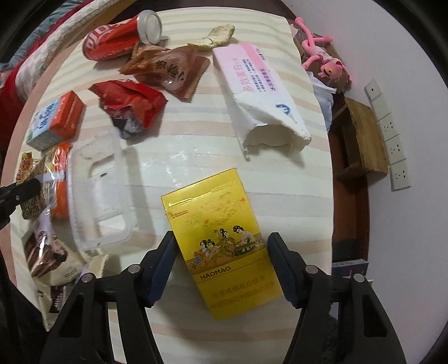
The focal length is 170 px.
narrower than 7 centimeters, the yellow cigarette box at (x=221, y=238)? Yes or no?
yes
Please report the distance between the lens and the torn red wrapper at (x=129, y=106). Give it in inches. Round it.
Somewhere near 4 inches.
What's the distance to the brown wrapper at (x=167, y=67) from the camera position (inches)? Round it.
The depth is 5 inches.
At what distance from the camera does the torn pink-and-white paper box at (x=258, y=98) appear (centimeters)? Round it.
Depth: 11 centimeters.
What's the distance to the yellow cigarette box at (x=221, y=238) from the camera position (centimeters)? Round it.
11 centimeters, roughly.
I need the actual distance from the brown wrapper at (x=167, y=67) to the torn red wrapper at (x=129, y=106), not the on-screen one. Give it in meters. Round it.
My estimate is 0.05 meters.
